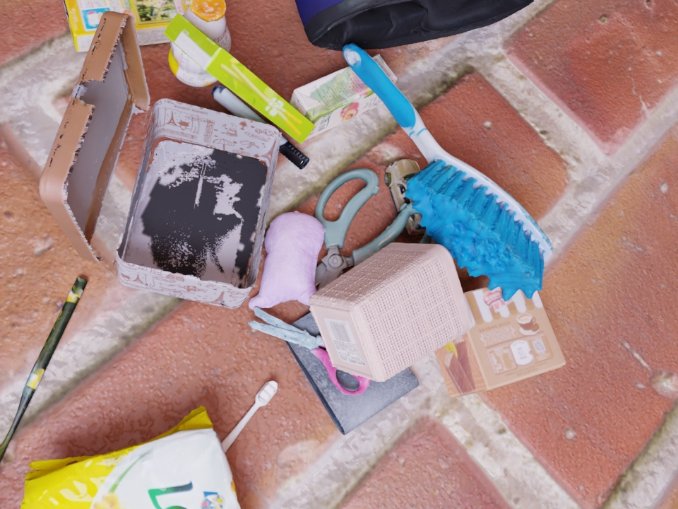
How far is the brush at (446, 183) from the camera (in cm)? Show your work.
Edges: (342, 48), (548, 256)
Actual size parallel to the image plane ≈ 29.5 cm
Apparent size = √((548 − 342)² + (256 − 48)²) = 293 px
Focal length ≈ 650 px
Distance from the camera = focal length × actual size / apparent size = 650 × 29.5 / 293 = 65.4 cm
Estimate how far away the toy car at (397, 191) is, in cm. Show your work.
Edges: (404, 158), (409, 234)
Actual size parallel to the image plane ≈ 8.4 cm
Apparent size = √((409 − 404)² + (234 − 158)²) = 76 px
Distance from the camera = focal length × actual size / apparent size = 650 × 8.4 / 76 = 71.8 cm
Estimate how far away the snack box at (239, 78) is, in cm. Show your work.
Edges: (169, 24), (308, 135)
Actual size parallel to the image plane ≈ 17.6 cm
Apparent size = √((308 − 169)² + (135 − 24)²) = 178 px
Distance from the camera = focal length × actual size / apparent size = 650 × 17.6 / 178 = 64.3 cm
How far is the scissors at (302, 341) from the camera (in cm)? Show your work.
Edges: (253, 308), (366, 390)
Actual size parallel to the image plane ≈ 13.6 cm
Apparent size = √((366 − 253)² + (390 − 308)²) = 140 px
Distance from the camera = focal length × actual size / apparent size = 650 × 13.6 / 140 = 63.1 cm
